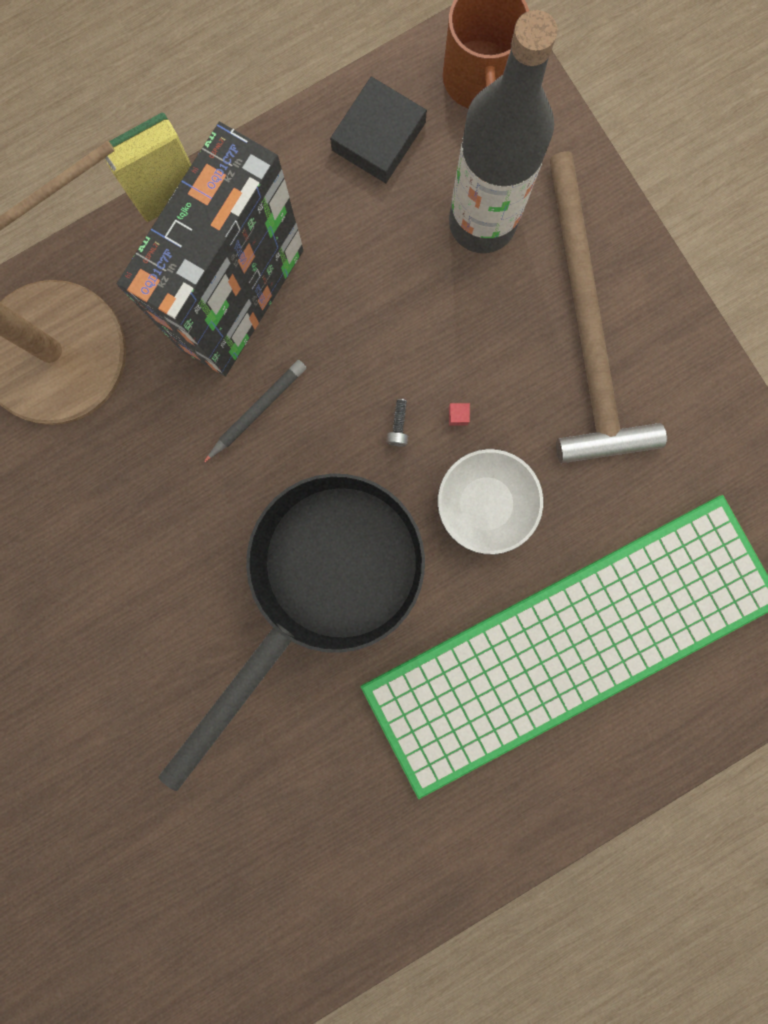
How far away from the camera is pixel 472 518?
2.679 feet

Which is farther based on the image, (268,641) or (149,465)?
(149,465)

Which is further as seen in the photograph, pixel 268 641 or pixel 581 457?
pixel 581 457

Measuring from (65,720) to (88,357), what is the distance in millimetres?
388

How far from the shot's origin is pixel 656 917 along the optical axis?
5.525 feet

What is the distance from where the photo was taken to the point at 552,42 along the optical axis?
541mm

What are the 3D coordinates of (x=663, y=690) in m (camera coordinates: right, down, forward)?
(0.296, 0.189, 0.808)

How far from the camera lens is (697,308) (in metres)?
0.83

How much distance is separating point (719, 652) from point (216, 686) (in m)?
0.54

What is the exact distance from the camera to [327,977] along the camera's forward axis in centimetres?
79.0

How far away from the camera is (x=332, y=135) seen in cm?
82.2

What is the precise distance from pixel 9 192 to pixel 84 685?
1476mm

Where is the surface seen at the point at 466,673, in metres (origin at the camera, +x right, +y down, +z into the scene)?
(0.086, 0.168, 0.793)

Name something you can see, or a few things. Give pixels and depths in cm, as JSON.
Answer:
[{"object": "bottle", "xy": [504, 142], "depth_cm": 63.6}, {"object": "cube", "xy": [459, 414], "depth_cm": 80.8}]

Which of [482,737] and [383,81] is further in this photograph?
[383,81]

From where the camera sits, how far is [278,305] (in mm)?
837

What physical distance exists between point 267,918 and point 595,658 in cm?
43.6

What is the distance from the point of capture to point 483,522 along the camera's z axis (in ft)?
2.68
